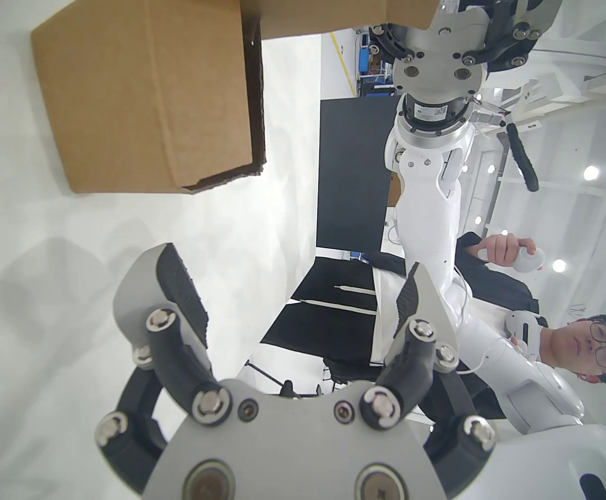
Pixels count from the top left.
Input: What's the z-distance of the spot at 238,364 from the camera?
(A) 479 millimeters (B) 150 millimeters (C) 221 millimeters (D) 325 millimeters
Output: D
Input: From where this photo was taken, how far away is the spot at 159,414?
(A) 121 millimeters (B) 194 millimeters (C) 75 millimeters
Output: B
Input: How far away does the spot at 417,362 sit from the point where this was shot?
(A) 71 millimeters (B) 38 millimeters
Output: A
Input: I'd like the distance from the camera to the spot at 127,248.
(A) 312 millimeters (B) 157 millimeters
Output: B
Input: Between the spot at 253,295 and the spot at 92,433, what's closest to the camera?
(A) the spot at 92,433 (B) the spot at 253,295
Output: A
